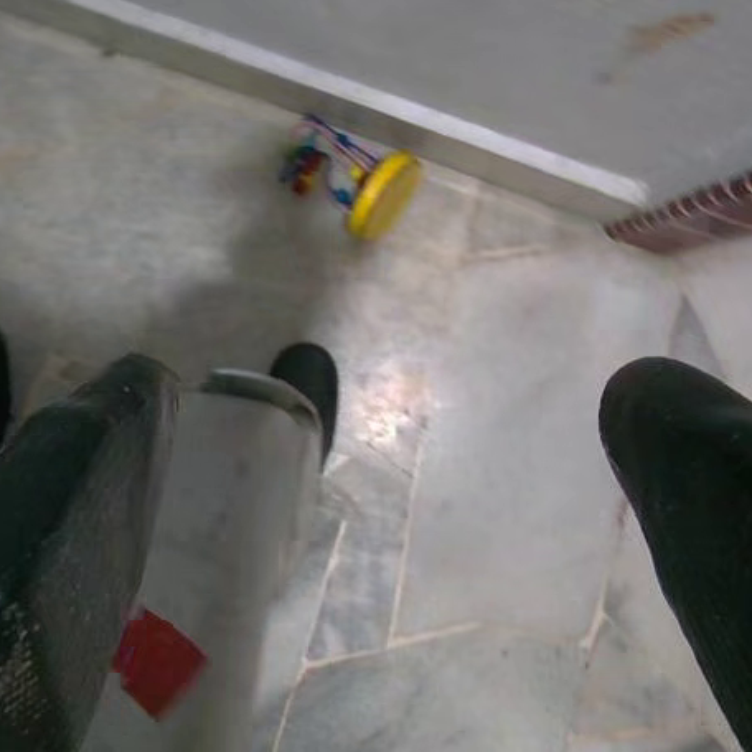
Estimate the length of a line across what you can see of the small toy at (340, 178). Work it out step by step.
True size ≈ 12.0 cm
Edges: (287, 157), (406, 204)
Size in pixels = √((406 - 287)² + (204 - 157)²) = 128 px
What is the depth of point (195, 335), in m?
0.64
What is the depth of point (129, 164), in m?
0.63
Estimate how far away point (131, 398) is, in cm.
8.3
